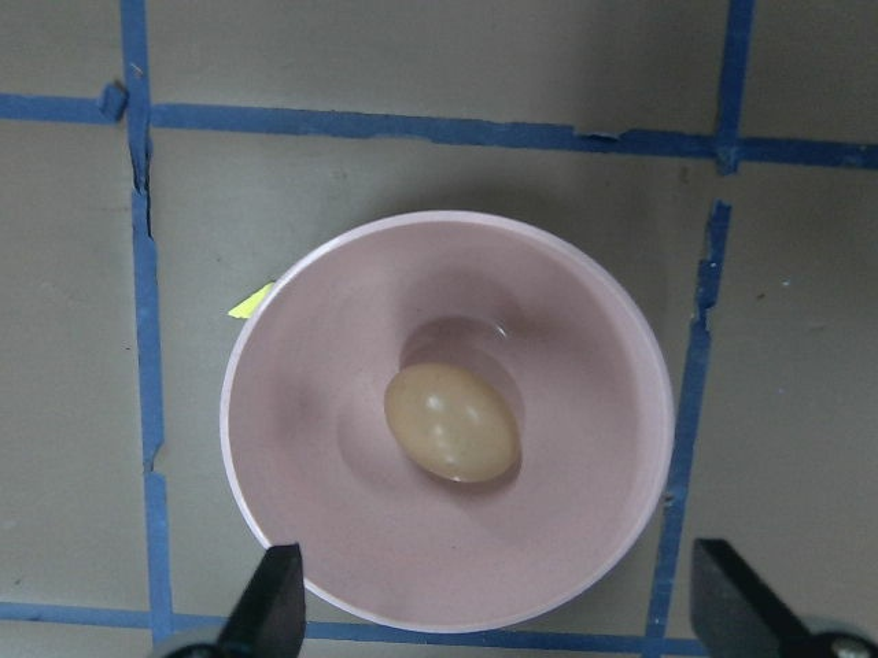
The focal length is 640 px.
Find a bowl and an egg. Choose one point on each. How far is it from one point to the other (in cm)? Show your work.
Bowl: pixel (409, 549), depth ≈ 25.4 cm
Egg: pixel (449, 418), depth ≈ 24.3 cm
Offset across the image ≈ 5.6 cm
Depth offset = 25.4 - 24.3 = 1.1 cm
Straight-line distance = √(offset across the image² + depth offset²) = √(5.6² + 1.1²) = 5.7 cm
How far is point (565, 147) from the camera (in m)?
0.257
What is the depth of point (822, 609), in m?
0.307
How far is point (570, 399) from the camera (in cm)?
26.0
